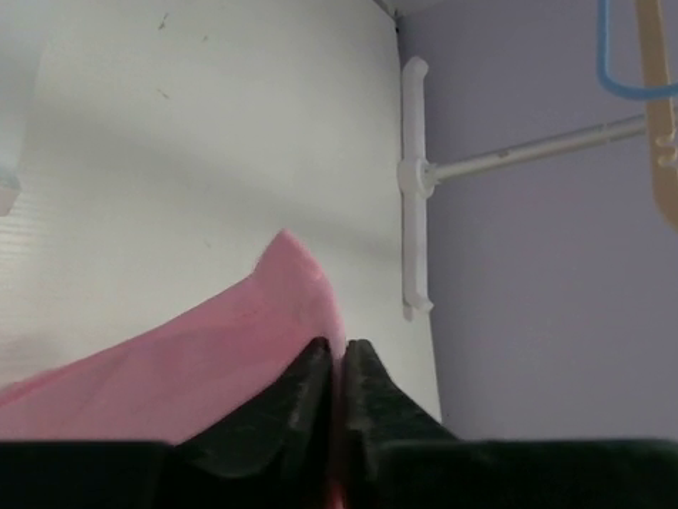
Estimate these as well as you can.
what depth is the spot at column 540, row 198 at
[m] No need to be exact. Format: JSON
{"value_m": 0.77}
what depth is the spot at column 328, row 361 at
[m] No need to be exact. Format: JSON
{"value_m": 0.13}
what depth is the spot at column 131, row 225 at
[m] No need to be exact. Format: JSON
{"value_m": 0.35}
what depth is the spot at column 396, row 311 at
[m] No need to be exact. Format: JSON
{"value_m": 0.68}
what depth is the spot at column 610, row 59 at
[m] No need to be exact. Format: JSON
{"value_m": 0.73}
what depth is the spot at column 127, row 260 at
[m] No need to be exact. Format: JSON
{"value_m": 0.35}
